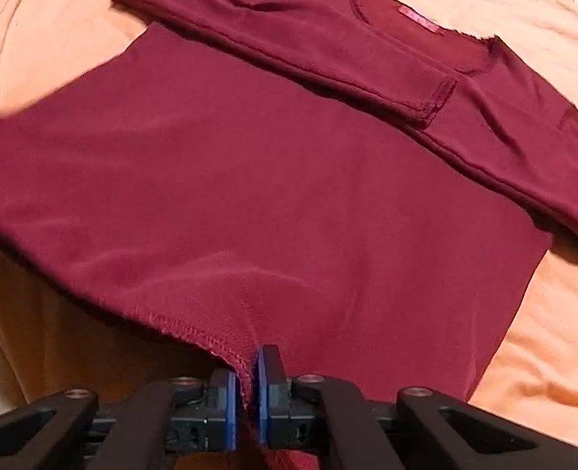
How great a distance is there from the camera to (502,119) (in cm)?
40.8

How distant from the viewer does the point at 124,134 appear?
0.333 m

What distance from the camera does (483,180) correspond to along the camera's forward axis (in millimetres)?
376

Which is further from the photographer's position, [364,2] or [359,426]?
[364,2]

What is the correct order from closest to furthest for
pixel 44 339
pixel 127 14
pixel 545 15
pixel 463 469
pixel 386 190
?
pixel 463 469 → pixel 44 339 → pixel 386 190 → pixel 127 14 → pixel 545 15

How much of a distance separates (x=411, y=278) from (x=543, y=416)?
12.7 centimetres

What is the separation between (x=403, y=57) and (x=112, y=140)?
0.875 ft

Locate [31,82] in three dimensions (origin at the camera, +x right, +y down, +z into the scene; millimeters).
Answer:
(-205, -126, 350)

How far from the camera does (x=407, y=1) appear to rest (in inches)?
20.92

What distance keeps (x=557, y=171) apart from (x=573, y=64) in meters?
0.264

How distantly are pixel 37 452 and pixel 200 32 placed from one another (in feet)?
1.385

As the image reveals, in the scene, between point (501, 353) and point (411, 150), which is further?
point (411, 150)

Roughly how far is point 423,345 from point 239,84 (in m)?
0.252

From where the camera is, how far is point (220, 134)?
1.180 ft

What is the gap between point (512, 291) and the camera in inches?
12.59

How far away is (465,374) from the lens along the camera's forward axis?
27.6 cm

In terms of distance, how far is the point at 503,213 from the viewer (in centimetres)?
36.0

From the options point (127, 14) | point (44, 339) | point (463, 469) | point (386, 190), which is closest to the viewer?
point (463, 469)

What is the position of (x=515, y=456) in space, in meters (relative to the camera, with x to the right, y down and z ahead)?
(0.036, 0.033, 0.066)

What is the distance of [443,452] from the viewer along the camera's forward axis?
71mm

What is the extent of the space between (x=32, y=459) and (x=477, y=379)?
271mm

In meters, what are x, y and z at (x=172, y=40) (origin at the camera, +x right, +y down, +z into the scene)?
(-0.103, -0.177, 0.419)
